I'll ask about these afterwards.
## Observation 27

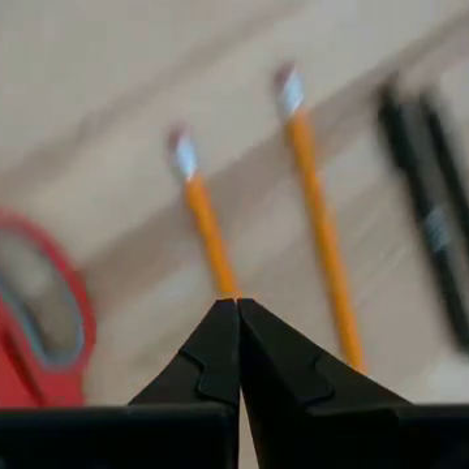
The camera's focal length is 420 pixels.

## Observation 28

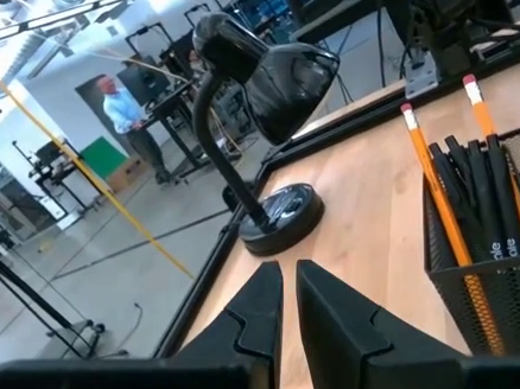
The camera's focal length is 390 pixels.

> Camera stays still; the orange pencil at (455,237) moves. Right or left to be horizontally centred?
left
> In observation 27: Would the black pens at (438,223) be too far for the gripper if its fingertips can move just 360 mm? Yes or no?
No.
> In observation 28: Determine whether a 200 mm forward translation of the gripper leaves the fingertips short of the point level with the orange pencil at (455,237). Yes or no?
No.
